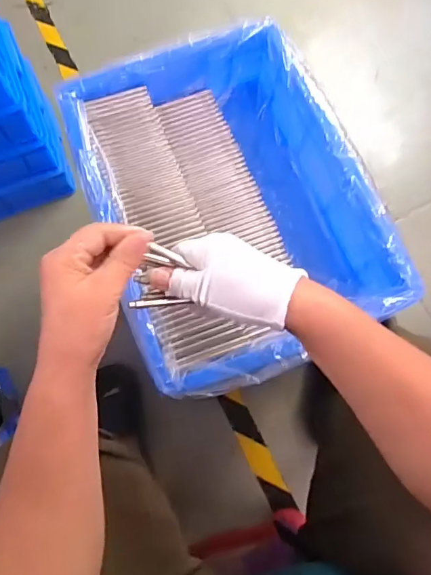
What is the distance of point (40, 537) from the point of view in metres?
0.327

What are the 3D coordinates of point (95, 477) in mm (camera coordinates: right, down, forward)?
(-96, 149, 361)

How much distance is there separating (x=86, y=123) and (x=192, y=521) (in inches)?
26.44

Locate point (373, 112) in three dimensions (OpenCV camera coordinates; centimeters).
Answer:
(37.7, -42.1, 105.9)

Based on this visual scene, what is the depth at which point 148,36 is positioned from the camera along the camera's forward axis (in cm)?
102.5

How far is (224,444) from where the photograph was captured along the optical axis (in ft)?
2.756

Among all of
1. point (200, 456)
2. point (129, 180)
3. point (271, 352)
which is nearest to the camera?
point (271, 352)

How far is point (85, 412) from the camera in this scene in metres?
0.342

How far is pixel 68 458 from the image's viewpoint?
1.077 ft

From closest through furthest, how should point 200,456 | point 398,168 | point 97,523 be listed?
1. point 97,523
2. point 200,456
3. point 398,168

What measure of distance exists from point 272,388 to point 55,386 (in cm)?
59.5

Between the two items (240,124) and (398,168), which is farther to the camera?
(398,168)

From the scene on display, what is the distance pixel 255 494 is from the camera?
2.696 feet

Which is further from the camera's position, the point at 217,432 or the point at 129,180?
the point at 217,432

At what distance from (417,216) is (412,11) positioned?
48.6cm

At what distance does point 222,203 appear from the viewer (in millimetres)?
597

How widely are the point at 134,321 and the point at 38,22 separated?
38.04 inches

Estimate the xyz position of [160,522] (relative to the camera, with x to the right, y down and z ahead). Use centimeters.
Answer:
(-5.6, 23.2, 46.2)

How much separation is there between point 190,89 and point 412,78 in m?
0.669

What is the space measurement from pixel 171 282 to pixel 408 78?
961 mm

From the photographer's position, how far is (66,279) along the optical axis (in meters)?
0.316

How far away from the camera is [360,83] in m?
1.061

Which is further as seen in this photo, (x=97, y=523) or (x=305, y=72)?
(x=305, y=72)
